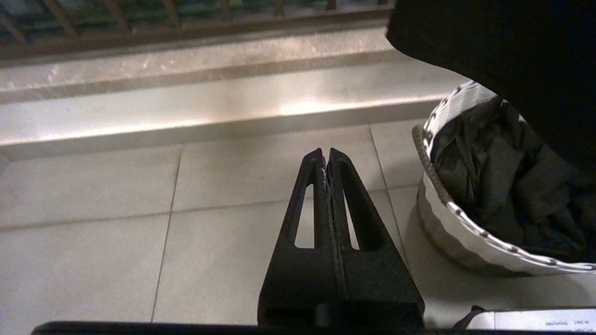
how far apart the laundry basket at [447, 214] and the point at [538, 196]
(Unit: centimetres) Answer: 13.0 centimetres.
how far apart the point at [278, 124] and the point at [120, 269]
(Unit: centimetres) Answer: 55.4 centimetres.
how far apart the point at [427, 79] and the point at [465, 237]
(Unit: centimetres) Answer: 51.3 centimetres.
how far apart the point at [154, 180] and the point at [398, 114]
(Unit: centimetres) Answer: 73.3 centimetres.
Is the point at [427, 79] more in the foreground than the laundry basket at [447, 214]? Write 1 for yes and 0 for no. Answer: 0
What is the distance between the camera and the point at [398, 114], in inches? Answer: 35.6 inches.
